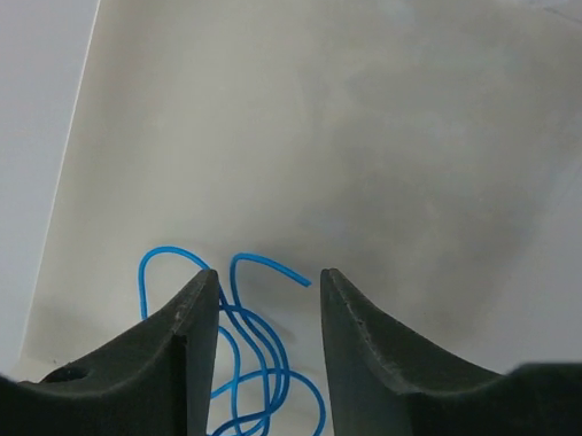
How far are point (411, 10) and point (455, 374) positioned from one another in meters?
0.099

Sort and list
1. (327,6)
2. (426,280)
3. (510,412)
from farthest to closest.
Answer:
(426,280) > (327,6) > (510,412)

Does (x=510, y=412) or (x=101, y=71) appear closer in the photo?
(x=510, y=412)

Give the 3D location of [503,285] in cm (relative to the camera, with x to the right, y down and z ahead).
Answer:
(6.6, 2.1, 15.6)

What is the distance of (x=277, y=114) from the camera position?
145 mm

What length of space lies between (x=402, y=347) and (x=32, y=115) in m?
0.109

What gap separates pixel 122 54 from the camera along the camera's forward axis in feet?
0.470

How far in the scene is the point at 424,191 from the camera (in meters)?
0.149

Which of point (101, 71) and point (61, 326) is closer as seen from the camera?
point (101, 71)

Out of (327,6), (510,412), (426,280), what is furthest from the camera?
(426,280)

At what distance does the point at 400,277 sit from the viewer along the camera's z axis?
158 millimetres

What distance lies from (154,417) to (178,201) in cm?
9.6

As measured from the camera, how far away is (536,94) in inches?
5.43

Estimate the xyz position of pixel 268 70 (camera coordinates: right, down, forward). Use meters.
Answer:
(-0.007, -0.042, 0.142)

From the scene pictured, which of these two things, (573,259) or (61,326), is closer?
(573,259)

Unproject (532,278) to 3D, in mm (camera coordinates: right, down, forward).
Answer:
(74, 18, 154)

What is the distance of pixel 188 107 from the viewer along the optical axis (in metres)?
0.147

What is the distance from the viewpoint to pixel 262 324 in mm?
166

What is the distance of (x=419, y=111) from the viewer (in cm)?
14.2

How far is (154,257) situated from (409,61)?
0.323 feet

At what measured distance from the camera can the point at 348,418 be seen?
95 millimetres

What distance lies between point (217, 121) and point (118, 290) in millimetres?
68

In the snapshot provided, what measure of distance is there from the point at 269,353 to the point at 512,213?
8.9cm
